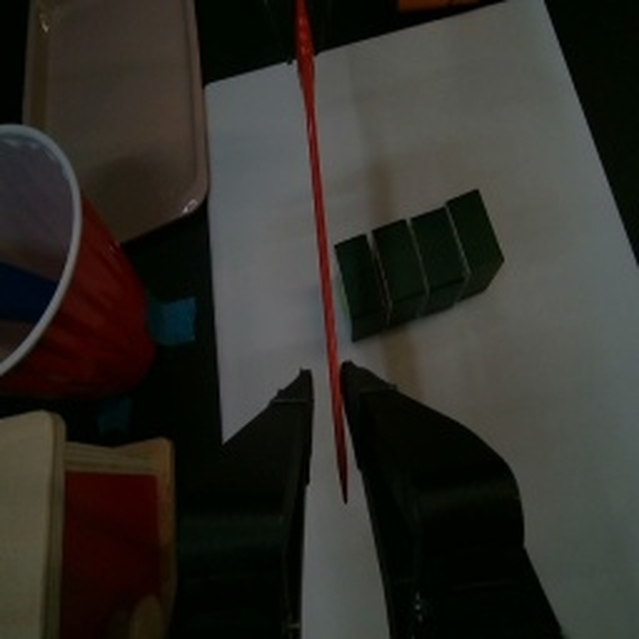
Query: How far would I have to move to get from the point at (x=532, y=428) to the white board at (x=512, y=138) in a straight line? Reply in plain English.
Result: It comes to 5.8 inches.
Query: What is the range offset of the point at (x=430, y=61) behind the point at (x=395, y=348)? Reply in plain English.
Result: Approximately 2.1 inches.
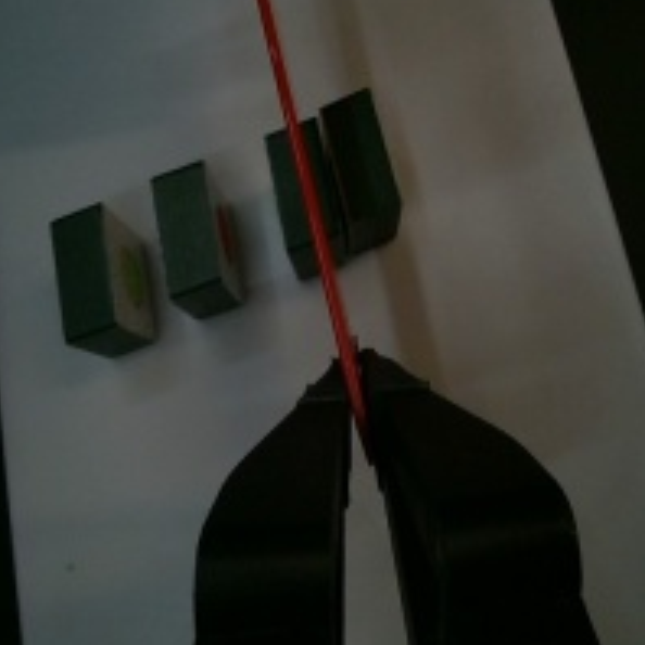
Query: How far would I have to move to get from the point at (x=587, y=4) to the point at (x=229, y=278) in a straight line? Reply in plain English.
Result: It comes to 6.8 inches.
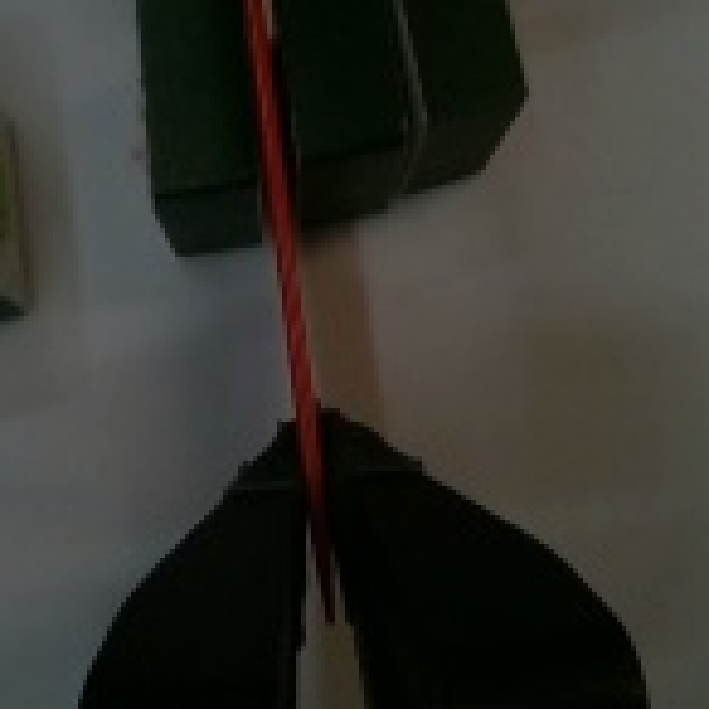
Query: How far would I have to move to get from the point at (x=80, y=279) to the sushi roll at (x=356, y=46) in a straight line? Reply in plain English.
Result: It comes to 2.7 inches.
